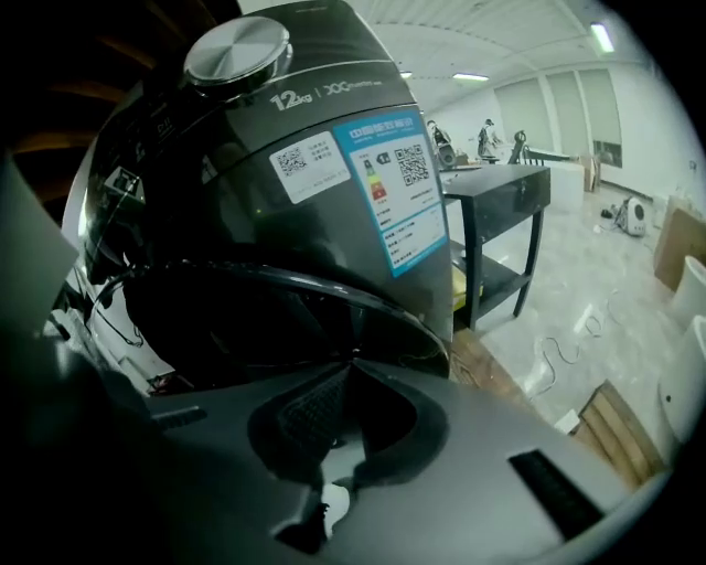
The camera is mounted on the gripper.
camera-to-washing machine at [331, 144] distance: 3 in
